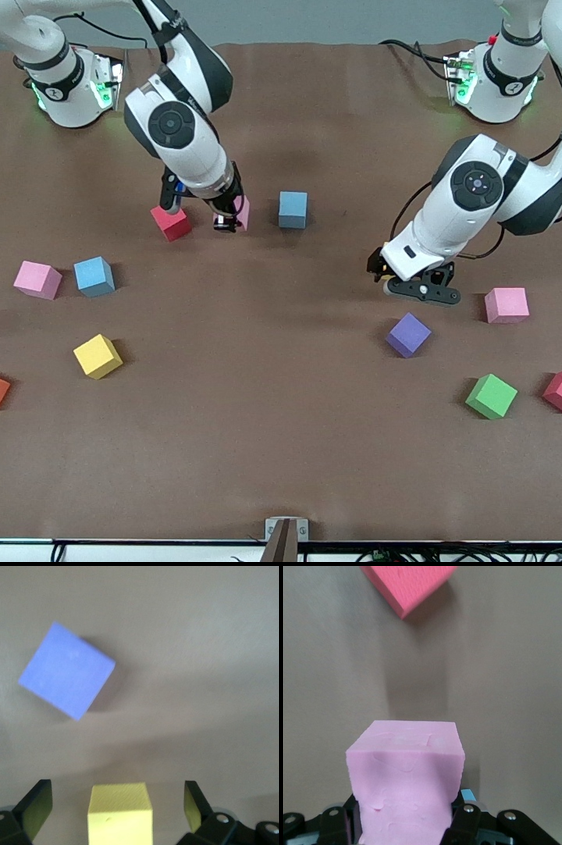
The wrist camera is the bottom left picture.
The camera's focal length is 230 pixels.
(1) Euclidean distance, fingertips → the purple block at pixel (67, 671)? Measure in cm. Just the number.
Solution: 10.5
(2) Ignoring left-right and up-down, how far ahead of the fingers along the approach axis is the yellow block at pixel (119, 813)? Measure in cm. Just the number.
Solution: 4.3
